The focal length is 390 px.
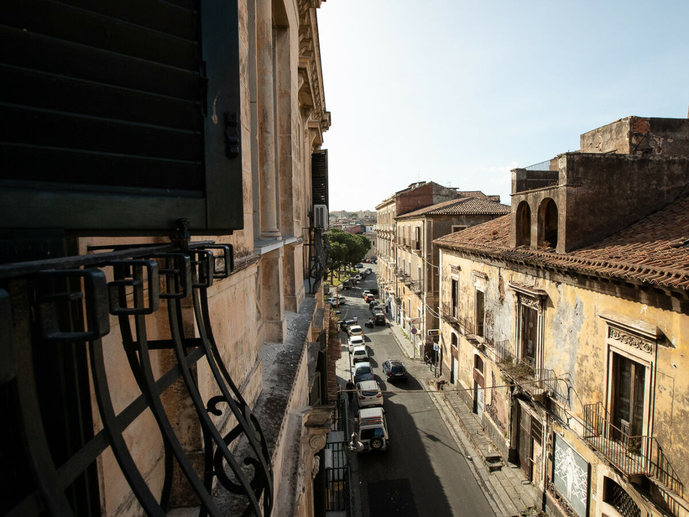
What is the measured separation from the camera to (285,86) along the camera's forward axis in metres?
6.74

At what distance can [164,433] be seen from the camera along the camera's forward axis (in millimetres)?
1037

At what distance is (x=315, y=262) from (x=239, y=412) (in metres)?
8.53

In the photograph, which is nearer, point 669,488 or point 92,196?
point 92,196

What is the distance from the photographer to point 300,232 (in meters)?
8.59

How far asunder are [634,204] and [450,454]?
412 inches

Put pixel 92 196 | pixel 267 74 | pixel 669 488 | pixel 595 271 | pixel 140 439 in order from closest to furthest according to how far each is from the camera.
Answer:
pixel 92 196
pixel 140 439
pixel 267 74
pixel 669 488
pixel 595 271

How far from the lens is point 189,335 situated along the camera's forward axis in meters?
2.17

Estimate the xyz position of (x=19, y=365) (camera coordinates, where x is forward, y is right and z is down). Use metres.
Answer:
(0.78, -0.64, 0.21)

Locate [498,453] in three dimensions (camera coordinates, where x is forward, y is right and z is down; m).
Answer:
(14.30, 5.57, 7.07)

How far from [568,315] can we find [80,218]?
11.4 m

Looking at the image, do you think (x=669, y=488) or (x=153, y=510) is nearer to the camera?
(x=153, y=510)

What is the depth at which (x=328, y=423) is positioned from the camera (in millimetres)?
5320

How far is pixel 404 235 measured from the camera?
3023 cm

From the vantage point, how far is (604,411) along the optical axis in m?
8.91

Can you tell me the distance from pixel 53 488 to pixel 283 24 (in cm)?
741

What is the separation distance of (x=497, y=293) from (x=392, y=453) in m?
7.23

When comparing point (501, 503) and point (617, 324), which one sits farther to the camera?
point (501, 503)

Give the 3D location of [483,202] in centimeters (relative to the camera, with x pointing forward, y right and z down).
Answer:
(2466, 871, -350)

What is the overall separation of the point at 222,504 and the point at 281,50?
6.80 m

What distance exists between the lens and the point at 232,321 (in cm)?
288

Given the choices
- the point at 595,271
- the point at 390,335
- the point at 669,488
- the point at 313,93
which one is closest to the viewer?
the point at 669,488

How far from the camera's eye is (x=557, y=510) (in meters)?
10.9
